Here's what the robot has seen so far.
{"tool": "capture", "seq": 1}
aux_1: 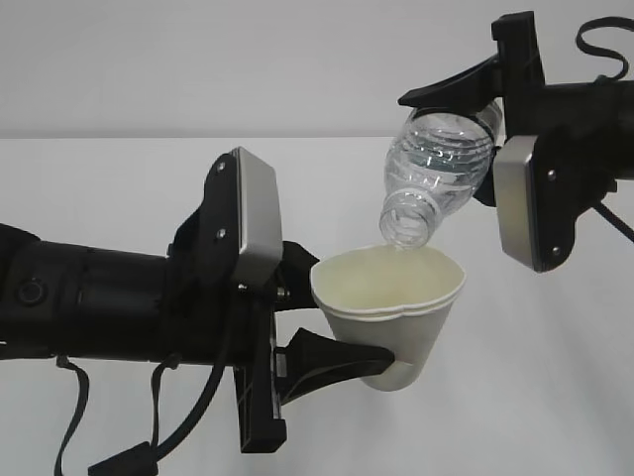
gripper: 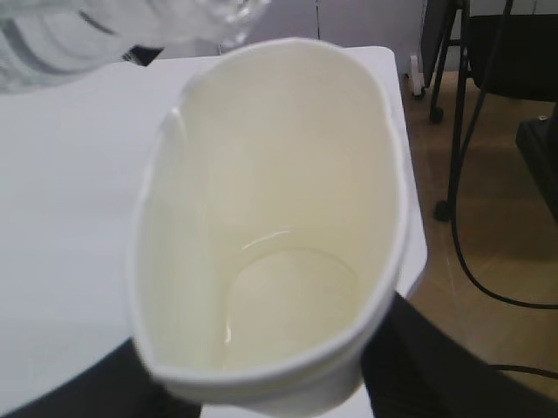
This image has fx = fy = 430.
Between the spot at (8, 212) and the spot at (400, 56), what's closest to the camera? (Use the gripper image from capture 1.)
the spot at (8, 212)
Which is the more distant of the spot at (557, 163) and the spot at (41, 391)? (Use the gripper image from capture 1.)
the spot at (557, 163)
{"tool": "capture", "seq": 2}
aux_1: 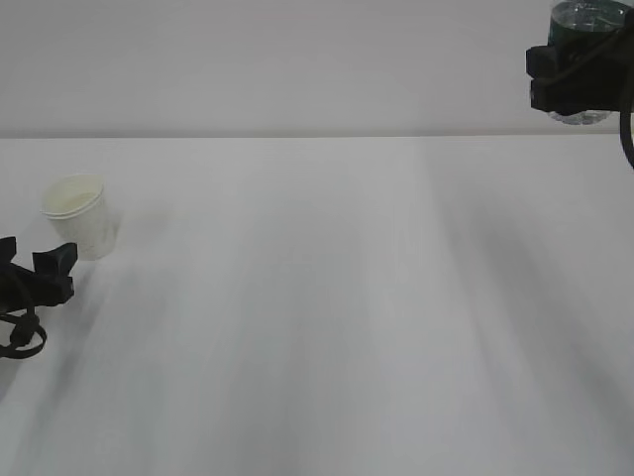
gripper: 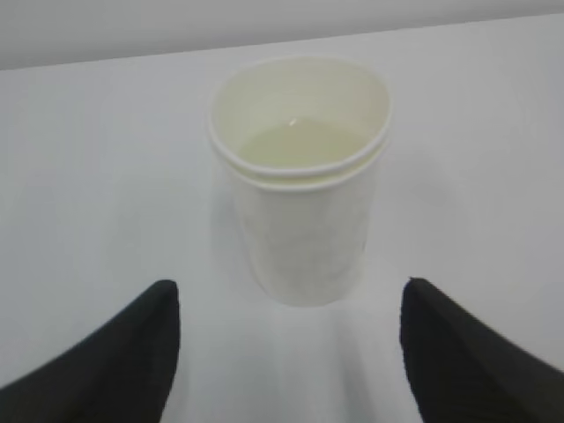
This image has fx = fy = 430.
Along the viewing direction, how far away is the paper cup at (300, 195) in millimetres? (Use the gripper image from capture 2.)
about 136 mm
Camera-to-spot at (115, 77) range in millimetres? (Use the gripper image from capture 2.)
about 383 mm
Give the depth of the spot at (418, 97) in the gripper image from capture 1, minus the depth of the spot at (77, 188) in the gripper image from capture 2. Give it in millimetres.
1865 mm
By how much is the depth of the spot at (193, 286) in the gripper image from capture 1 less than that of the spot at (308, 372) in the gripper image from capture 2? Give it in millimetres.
60 mm
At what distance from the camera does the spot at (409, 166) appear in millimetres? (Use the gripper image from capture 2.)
about 259 mm
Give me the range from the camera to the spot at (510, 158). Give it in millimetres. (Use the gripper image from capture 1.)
about 1700 mm
